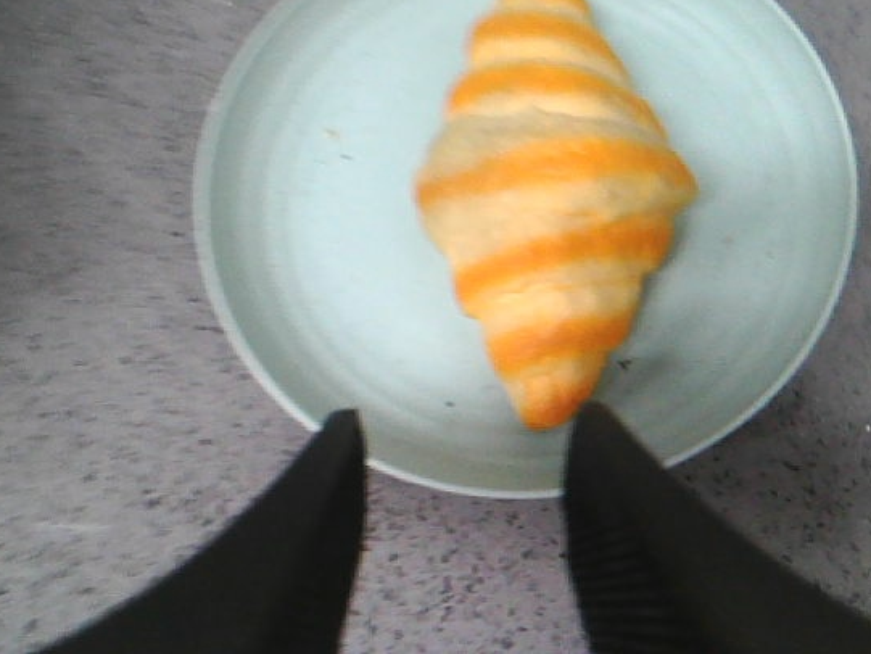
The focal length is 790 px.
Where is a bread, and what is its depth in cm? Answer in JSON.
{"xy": [553, 186], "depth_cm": 22.0}
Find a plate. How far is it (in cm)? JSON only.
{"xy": [327, 279], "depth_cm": 26.0}
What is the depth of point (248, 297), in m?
0.245
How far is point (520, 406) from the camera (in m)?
0.228
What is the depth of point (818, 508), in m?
0.234
